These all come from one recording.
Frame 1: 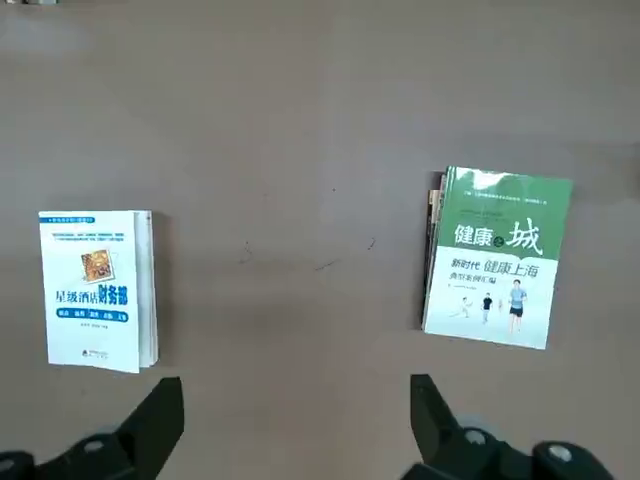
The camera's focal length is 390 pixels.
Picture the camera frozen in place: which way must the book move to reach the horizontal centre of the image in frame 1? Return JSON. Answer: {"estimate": "right"}
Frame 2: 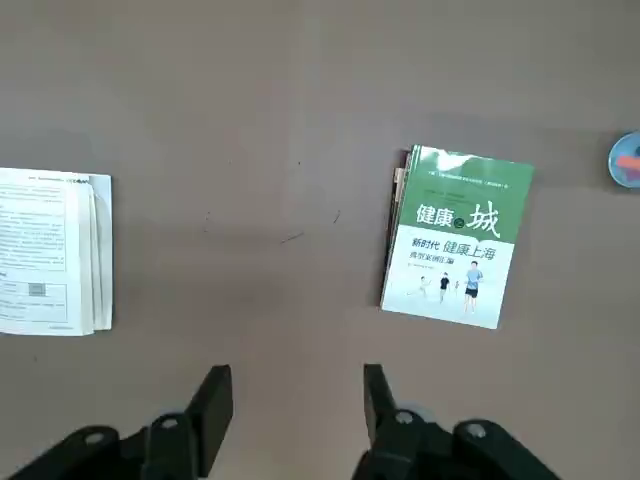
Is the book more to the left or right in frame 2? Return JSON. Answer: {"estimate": "right"}
